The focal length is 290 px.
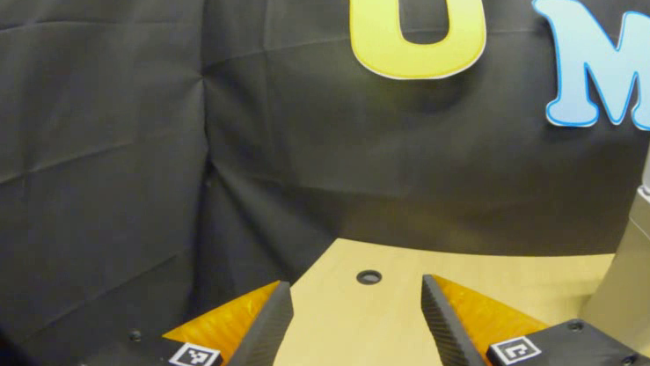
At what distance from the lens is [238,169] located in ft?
2.736

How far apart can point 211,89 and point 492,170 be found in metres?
0.824

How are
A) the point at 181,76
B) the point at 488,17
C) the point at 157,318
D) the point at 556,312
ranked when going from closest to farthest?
the point at 556,312, the point at 488,17, the point at 157,318, the point at 181,76

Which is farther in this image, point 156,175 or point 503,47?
point 156,175

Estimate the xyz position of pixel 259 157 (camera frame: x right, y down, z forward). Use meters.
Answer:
(-0.191, -0.080, 0.798)

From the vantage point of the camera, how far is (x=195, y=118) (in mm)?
767

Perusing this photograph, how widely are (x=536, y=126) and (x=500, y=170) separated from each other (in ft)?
0.450

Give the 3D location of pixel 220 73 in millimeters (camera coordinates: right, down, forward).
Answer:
(-330, -369, 753)

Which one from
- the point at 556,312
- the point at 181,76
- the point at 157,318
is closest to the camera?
the point at 556,312

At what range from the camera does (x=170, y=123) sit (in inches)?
26.79

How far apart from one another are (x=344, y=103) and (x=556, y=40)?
21.12 inches

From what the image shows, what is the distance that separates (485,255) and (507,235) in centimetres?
8.6

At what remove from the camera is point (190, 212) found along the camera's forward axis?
75.1 cm

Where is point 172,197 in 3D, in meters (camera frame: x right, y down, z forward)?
(-0.424, 0.055, 0.697)

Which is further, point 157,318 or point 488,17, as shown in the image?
point 157,318

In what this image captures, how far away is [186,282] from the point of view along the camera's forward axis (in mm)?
715

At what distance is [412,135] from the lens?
58.8 cm

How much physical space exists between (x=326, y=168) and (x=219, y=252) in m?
0.512

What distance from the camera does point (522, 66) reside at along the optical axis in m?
0.433

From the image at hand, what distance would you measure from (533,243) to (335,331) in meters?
0.503

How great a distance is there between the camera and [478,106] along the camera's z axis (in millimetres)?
505

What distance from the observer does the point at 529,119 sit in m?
0.455

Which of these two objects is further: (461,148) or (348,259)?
(348,259)
